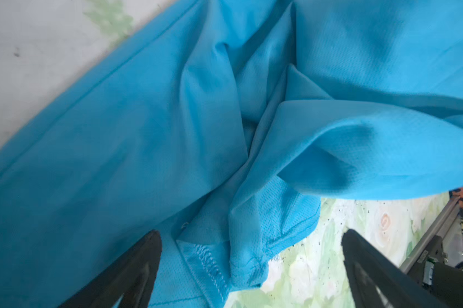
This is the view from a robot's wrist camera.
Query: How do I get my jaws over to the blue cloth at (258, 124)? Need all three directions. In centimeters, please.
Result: Right: 1 cm, up: 3 cm and forward: 6 cm
